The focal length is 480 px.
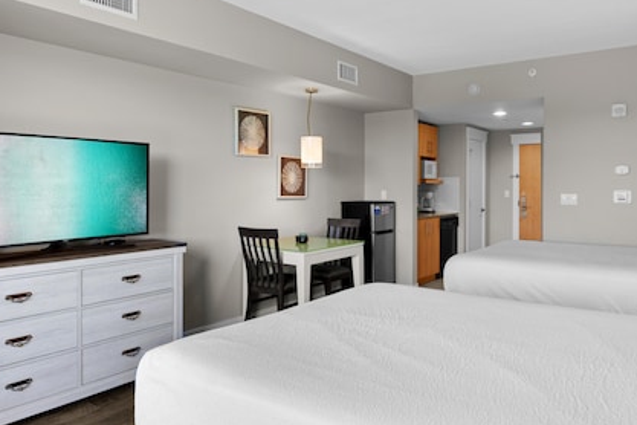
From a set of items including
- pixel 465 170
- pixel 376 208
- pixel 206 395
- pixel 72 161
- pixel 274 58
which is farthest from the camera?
pixel 465 170

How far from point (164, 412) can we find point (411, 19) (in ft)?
10.1

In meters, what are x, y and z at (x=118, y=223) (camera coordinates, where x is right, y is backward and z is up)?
(-1.28, -3.30, -0.06)

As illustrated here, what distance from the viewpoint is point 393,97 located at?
5032 mm

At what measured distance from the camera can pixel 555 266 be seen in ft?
9.75

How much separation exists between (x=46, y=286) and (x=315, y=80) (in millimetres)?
2461

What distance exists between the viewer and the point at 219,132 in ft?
13.8

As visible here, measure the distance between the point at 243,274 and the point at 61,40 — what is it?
2270mm

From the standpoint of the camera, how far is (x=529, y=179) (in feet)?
23.8

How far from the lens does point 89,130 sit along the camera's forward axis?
3384 millimetres

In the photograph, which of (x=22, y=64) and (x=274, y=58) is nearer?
(x=22, y=64)

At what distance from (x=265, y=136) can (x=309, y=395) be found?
140 inches

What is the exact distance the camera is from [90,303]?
297cm

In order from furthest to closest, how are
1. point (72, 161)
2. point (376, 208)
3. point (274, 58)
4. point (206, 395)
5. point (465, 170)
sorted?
point (465, 170) > point (376, 208) > point (274, 58) > point (72, 161) > point (206, 395)

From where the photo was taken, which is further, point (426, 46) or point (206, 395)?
point (426, 46)

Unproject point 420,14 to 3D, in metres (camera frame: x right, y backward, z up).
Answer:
(0.76, -3.41, 1.46)

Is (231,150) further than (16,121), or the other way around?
(231,150)

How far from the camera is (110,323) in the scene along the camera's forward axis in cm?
308

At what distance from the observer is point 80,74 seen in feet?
10.9

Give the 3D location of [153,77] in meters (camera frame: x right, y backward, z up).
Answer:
(-1.23, -3.72, 1.03)

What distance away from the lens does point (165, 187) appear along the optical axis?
3839 mm

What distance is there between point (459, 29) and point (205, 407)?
3.39 m

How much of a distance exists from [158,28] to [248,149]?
1.59 metres
